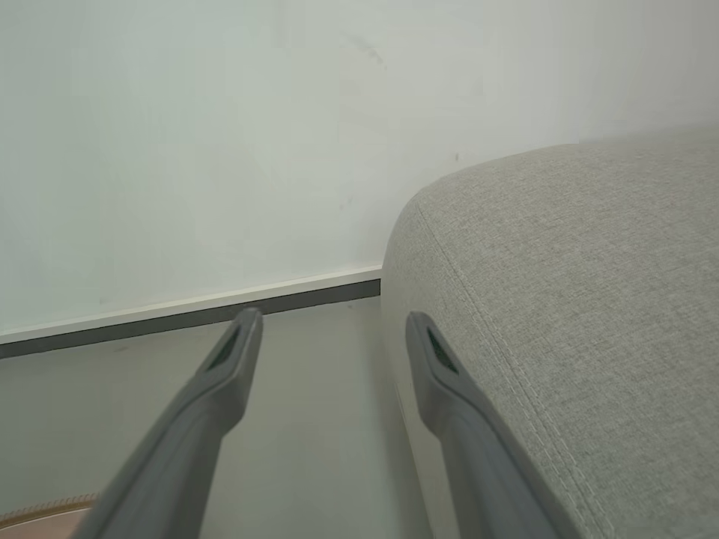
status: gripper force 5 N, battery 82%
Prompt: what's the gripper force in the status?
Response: 5 N

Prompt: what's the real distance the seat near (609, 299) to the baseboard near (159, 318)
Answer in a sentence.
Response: In the real scene, the seat near (609, 299) and the baseboard near (159, 318) are separated by 749mm, point to point.

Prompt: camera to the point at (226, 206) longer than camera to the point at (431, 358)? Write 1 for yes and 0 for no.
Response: 1

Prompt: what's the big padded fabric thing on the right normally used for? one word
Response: Sitting

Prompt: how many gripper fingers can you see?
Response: two fingers

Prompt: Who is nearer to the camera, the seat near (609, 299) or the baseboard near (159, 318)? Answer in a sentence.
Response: When the seat near (609, 299) and the baseboard near (159, 318) are compared by distance to the camera, the closer is the seat.

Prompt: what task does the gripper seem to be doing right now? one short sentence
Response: No clear task yet, the open gripper is just empty near the grey upholstered piece.

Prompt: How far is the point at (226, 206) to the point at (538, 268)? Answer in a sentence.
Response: From the point at (226, 206) to the point at (538, 268) it is 510mm.

